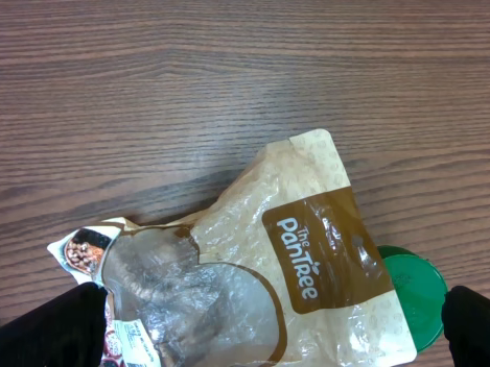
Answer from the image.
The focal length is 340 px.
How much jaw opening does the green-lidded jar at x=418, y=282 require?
about 3.1 cm
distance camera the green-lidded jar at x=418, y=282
about 21.0 cm
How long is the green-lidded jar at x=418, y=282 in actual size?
about 5.8 cm
